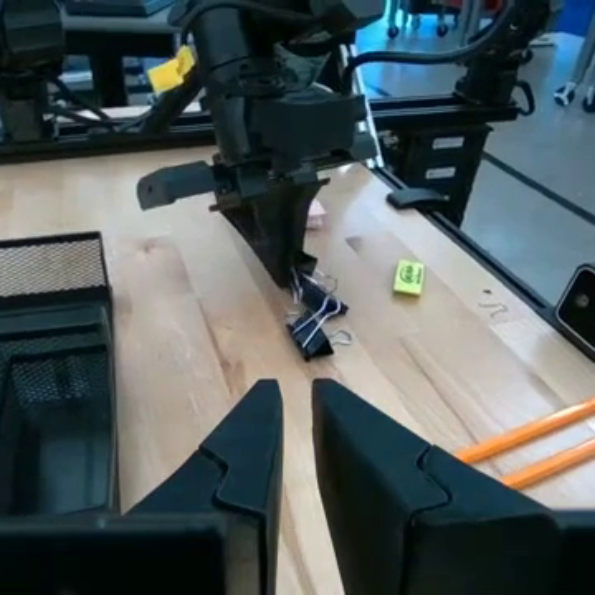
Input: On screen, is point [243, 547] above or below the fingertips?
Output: Below
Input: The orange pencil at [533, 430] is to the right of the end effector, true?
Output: Yes
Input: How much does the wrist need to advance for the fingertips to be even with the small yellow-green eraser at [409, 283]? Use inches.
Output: 11.4 inches
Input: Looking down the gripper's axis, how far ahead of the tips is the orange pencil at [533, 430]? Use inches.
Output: 6.2 inches
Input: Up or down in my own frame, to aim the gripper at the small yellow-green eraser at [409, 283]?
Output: Down
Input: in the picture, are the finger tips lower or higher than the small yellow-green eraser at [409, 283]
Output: Lower
